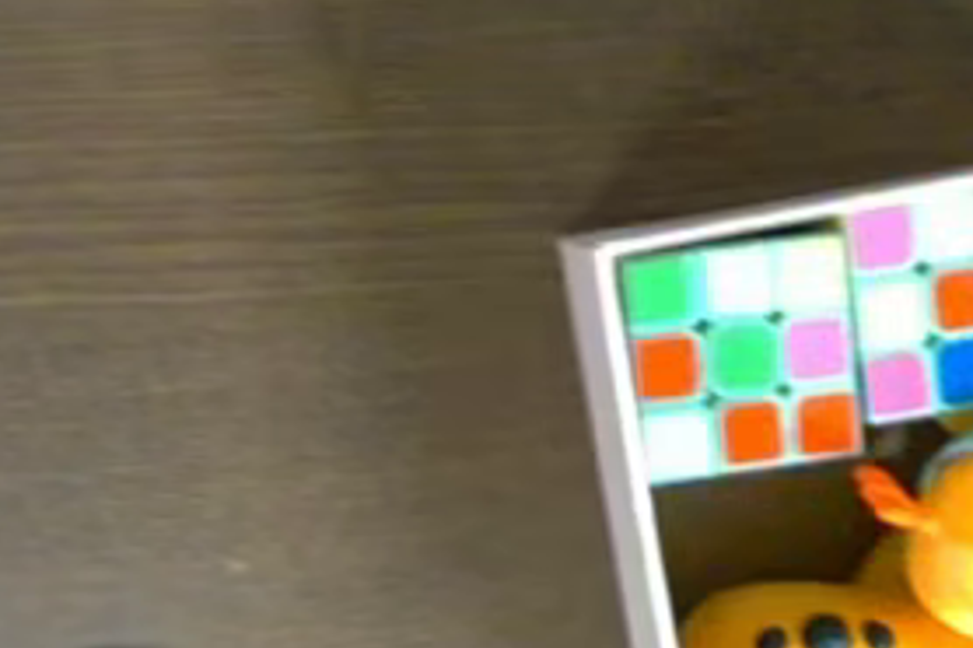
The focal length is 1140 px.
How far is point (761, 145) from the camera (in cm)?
33.8
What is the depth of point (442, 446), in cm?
33.2
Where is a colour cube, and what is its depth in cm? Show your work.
Pixel: (957, 260)
Edges: (945, 190), (972, 405)
Apparent span = sqrt((972 - 945)^2 + (405 - 190)^2) = 217 px
Physical span: about 5.5 cm
Depth = focal length * physical span / apparent span = 1140 * 5.5 / 217 = 28.9 cm
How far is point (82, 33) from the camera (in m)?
0.311
